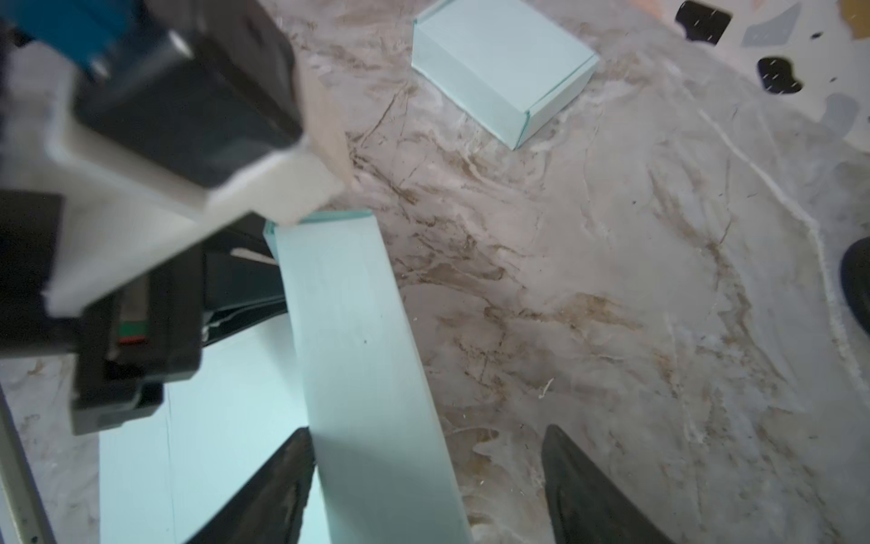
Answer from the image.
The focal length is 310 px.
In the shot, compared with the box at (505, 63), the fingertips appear lower.
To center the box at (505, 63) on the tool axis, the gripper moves 7.6 cm to the right and 11.9 cm up.
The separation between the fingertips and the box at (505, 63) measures 30.5 cm.
